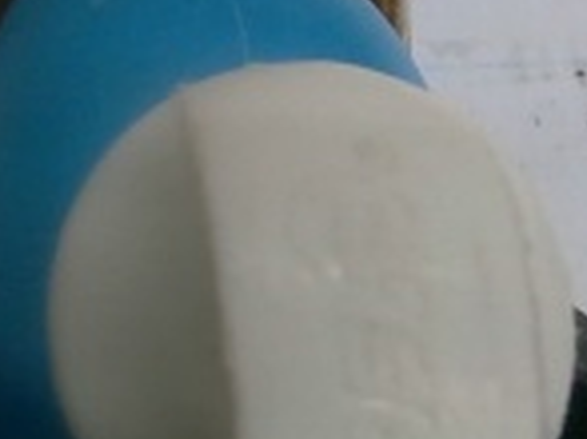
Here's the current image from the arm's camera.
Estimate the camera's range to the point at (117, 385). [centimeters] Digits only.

6.4

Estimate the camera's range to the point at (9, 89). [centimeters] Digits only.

8.3

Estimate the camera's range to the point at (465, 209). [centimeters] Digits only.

6.6

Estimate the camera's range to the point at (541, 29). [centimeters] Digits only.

34.3

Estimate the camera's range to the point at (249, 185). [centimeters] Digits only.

6.3

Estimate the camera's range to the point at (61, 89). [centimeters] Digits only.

8.0

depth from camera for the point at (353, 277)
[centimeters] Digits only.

6.2

